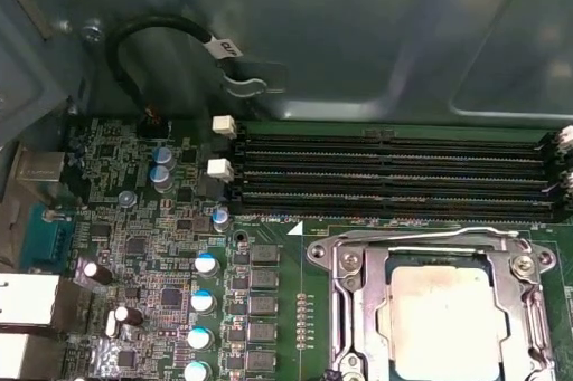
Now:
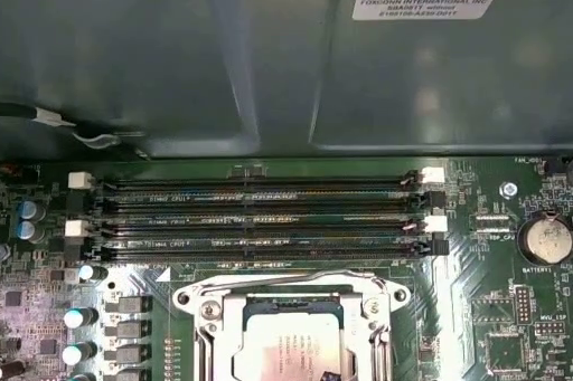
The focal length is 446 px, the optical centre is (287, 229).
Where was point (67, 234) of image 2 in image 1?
[211, 172]
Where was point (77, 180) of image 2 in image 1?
[222, 122]
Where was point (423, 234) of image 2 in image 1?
[571, 190]
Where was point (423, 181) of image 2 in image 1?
[565, 140]
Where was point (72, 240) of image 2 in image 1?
[215, 178]
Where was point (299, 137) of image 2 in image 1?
[440, 99]
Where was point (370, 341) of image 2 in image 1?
[523, 301]
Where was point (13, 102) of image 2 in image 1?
[196, 19]
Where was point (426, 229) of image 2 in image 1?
out of view
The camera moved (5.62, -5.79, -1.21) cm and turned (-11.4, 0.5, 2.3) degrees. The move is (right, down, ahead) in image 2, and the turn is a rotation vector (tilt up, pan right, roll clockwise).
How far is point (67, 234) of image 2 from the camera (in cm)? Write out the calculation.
Same point in image 1: (211, 172)
Lens distortion: small
Without the rotation = (211, 172) rotated by (11.4, -0.5, -2.3) degrees = (199, 81)
Parallax in y = 81 - 234 = -153 px
Pixels from centre = 81 - 229 = -148 px
Depth = (focal length * move down - pixels from centre * move ahead) / parallax = (446 * (-5.79) - (-148) * (-1.21)) / (-153) = (-2582.34 - 179.08) / (-153) = -2761.42 / (-153) = 18.0 cm
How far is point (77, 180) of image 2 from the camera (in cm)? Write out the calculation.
Same point in image 1: (222, 122)
Lens distortion: small
Without the rotation = (222, 122) rotated by (11.4, -0.5, -2.3) degrees = (207, 25)
Parallax in y = 25 - 180 = -155 px
Pixels from centre = 25 - 229 = -204 px
Depth = (focal length * move down - pixels from centre * move ahead) / parallax = (446 * (-5.79) - (-204) * (-1.21)) / (-155) = (-2582.34 - 246.84) / (-155) = -2829.18 / (-155) = 18.3 cm
